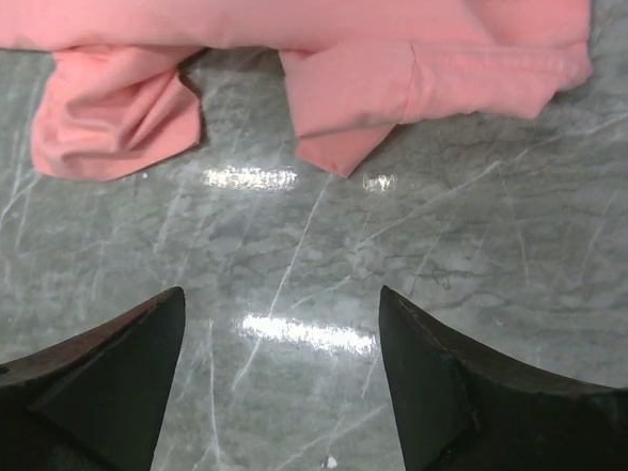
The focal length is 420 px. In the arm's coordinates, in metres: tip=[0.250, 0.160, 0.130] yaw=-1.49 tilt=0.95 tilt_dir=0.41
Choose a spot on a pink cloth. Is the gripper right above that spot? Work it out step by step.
Pink cloth: at (375, 62)
Spot straight below the gripper: (368, 278)
Gap right in the image ≈ 0.024 m
Gap up in the image ≈ 0.096 m
Image right, in the arm's axes = (cos(yaw), sin(yaw)) = (cos(-1.49), sin(-1.49)) = (0.081, -0.997)
Image up, in the arm's axes = (-sin(yaw), cos(yaw)) = (0.997, 0.081)
Move = gap right · image right + gap up · image up = 0.024 · (0.081, -0.997) + 0.096 · (0.997, 0.081) = (0.098, -0.016) m
New position = tip + move = (0.250, 0.160) + (0.098, -0.016) = (0.348, 0.144) m
Length of the move = √(0.098² + (-0.016)²) = 0.099 m
Lined up (within 0.02 m)? 0.099 ≥ 0.02, so no
